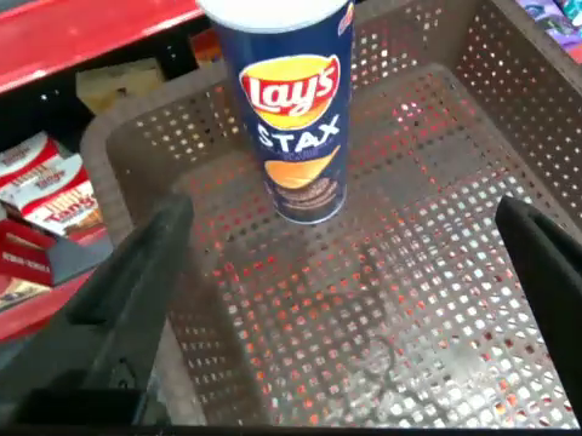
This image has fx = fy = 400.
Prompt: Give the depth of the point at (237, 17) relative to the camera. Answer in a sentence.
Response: From the viewpoint of this photo, the point at (237, 17) is 15 centimeters away.

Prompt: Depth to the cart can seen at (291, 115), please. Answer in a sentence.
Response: Looking through the camera, the cart can seen at (291, 115) is about 19 centimeters away.

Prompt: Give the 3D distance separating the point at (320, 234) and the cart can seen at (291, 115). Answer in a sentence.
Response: Taking depth into account, the point at (320, 234) and the cart can seen at (291, 115) are 16 centimeters apart.

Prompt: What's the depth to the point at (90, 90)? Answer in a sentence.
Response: In this image, the depth of the point at (90, 90) is roughly 58 centimeters.

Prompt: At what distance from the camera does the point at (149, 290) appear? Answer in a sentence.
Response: Along the camera's viewing axis, the point at (149, 290) is 9 centimeters out.

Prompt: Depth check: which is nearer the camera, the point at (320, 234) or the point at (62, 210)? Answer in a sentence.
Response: Of the point at (320, 234) and the point at (62, 210), the lower depth value goes to the point at (320, 234).

